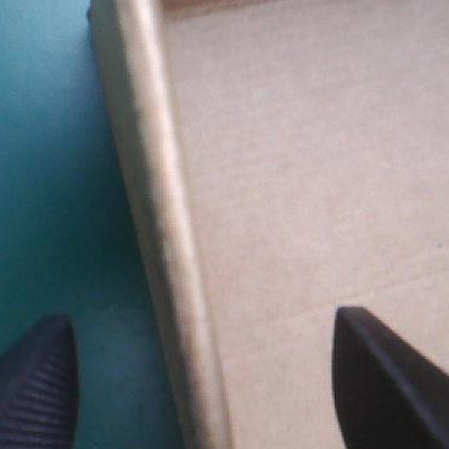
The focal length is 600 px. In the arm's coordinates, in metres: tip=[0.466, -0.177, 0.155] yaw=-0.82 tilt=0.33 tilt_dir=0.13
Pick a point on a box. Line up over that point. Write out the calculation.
Box: pixel (353, 116)
Going straight down, the gripper lands at: (206, 354)
Gap right in the picture ~ 0.064 m
Gap up in the picture ~ 0.048 m
Picture right, in the arm's axes = (cos(yaw), sin(yaw)) = (cos(-0.82), sin(-0.82)) = (0.682, -0.731)
Picture up, in the arm's axes = (-sin(yaw), cos(yaw)) = (0.731, 0.682)
Move = gap right * picture right + gap up * picture up = 0.064 * (0.682, -0.731) + 0.048 * (0.731, 0.682) = (0.079, -0.014) m
New position = tip + move = (0.466, -0.177) + (0.079, -0.014) = (0.545, -0.191) m
Distance to move = sqrt(0.079**2 + (-0.014)**2) = 0.080 m
Already lined up (within 0.02 m)? 0.080 >= 0.02, so no
